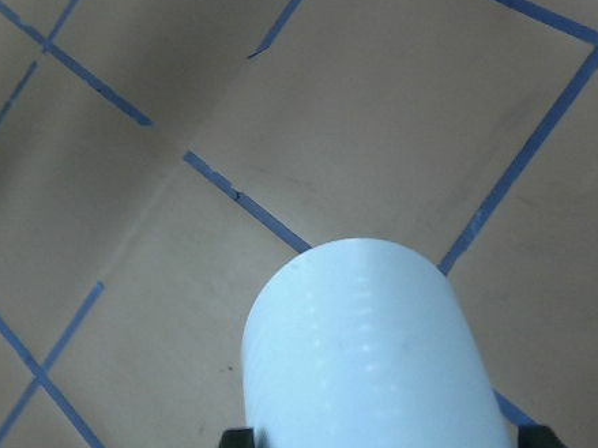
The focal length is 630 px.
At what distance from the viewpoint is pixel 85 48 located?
648mm

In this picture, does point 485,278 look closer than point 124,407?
Yes

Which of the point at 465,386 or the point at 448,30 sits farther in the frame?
the point at 448,30

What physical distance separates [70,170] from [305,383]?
0.533 meters

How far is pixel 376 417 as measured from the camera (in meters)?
0.128

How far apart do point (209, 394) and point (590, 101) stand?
1.152 feet

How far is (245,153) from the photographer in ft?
1.734

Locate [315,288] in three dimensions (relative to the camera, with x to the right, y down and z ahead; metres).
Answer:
(0.004, 0.017, 0.163)

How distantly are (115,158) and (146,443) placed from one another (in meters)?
0.255

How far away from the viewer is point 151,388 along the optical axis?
52.2 centimetres

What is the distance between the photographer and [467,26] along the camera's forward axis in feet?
1.510

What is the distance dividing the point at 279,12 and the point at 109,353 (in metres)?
0.326

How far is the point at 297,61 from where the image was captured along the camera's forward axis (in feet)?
1.722

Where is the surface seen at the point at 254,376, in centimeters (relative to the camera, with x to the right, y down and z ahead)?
(-1.1, 3.9, 16.3)

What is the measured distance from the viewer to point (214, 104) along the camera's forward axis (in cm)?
55.6

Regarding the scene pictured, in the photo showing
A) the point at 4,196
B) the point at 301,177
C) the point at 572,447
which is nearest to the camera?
the point at 572,447

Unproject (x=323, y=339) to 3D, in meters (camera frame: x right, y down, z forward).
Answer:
(0.006, 0.027, 0.149)

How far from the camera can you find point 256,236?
0.506 meters

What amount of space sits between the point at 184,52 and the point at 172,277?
0.207m

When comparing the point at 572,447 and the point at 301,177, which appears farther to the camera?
the point at 301,177

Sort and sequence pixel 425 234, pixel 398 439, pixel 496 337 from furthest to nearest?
pixel 425 234, pixel 496 337, pixel 398 439

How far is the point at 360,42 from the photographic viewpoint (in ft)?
1.641

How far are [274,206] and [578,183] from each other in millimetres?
228
